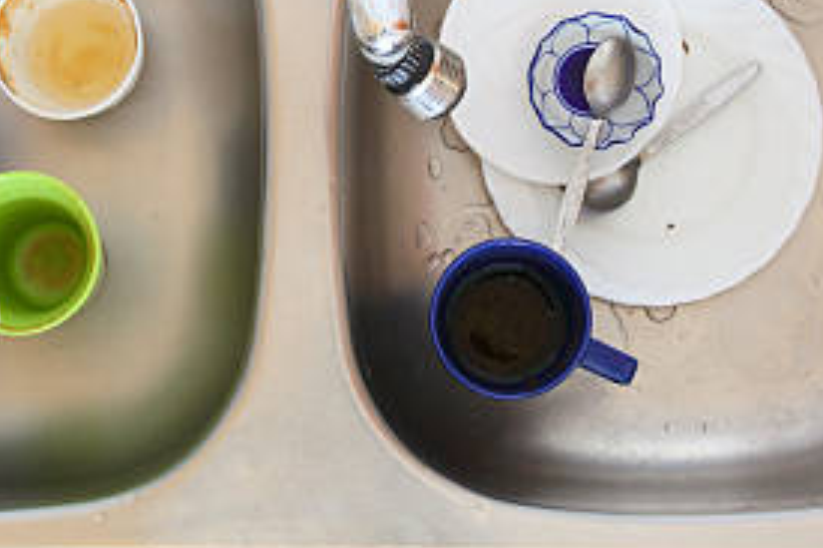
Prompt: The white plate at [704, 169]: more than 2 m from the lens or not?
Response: Nope.

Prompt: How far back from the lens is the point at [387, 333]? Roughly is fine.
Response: 75 cm.

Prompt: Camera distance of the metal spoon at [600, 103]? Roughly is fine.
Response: 73 cm.

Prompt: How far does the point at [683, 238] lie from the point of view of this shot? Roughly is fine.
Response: 74 cm.

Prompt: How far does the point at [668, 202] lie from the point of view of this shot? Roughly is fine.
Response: 75 cm.

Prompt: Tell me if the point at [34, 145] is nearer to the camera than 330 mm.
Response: Nope.

